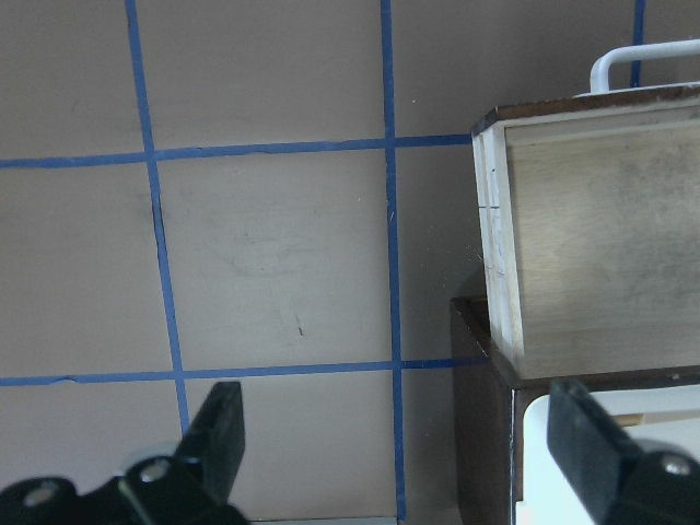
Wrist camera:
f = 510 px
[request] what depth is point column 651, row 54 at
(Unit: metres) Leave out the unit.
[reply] 0.359
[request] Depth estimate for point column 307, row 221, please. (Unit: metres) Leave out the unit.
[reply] 0.524
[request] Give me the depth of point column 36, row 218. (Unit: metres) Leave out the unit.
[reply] 0.523
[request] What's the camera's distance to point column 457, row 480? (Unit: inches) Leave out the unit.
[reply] 22.9
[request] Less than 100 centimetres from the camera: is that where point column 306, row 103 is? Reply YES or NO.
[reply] YES
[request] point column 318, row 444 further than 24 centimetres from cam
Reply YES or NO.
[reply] YES
